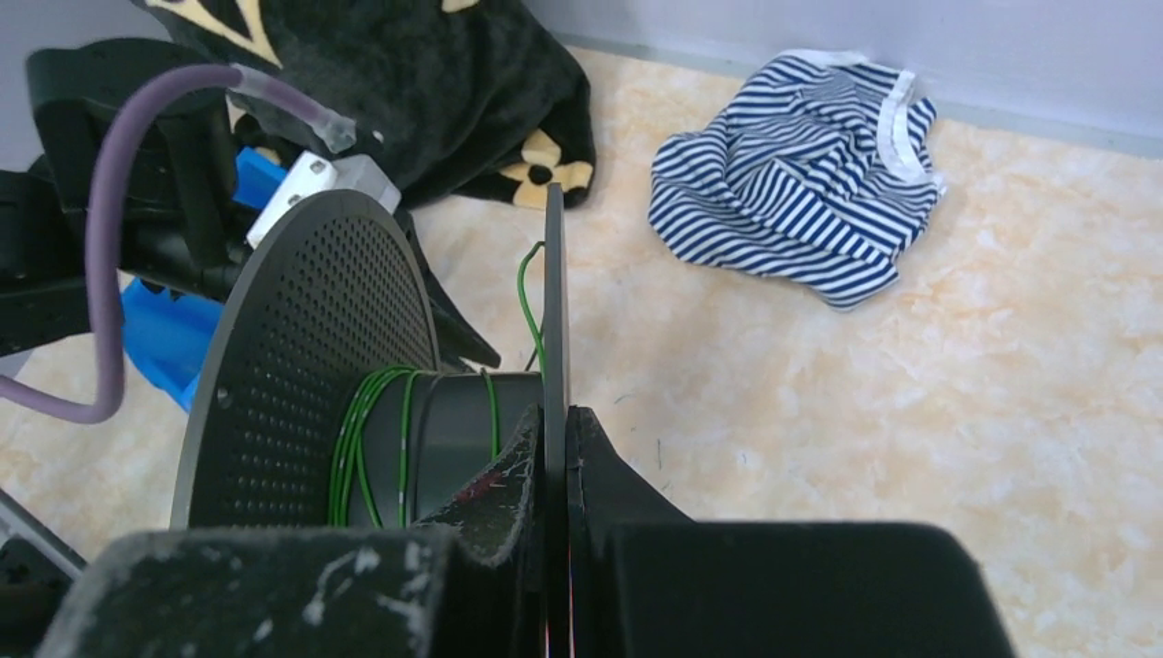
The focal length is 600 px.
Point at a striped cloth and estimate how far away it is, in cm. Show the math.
Location: (797, 192)
Endpoints: (693, 133), (931, 208)
Size in the image = sqrt((931 - 693)^2 + (208 - 133)^2) = 250 px
Physical size: about 20.2 cm
Distance = focal length * physical size / size in the image = 600 * 20.2 / 250 = 48.5 cm
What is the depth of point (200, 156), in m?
0.261
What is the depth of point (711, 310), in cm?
51.0
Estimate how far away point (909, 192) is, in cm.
47.5
